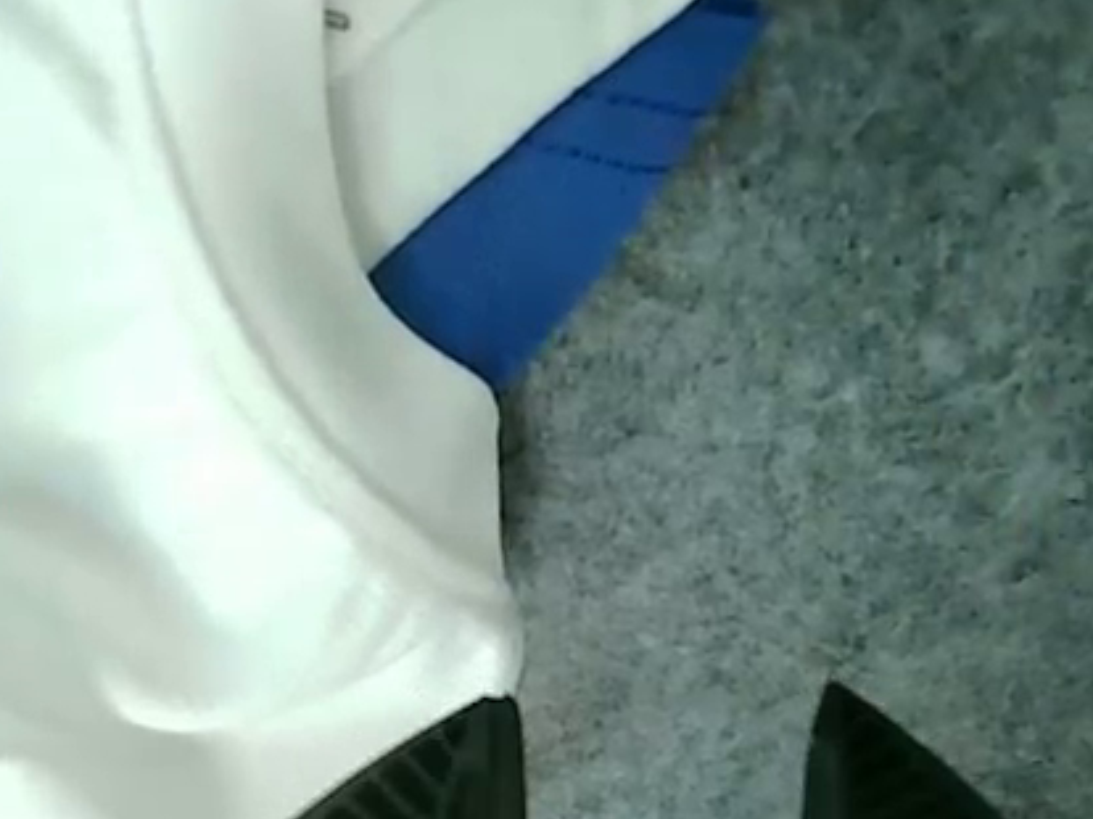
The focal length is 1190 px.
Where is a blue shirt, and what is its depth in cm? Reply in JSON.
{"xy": [574, 191], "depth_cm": 13.1}
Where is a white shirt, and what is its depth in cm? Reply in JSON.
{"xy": [43, 426], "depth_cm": 12.4}
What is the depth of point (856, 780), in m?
0.114
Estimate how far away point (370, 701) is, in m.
0.140
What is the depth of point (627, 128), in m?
0.128
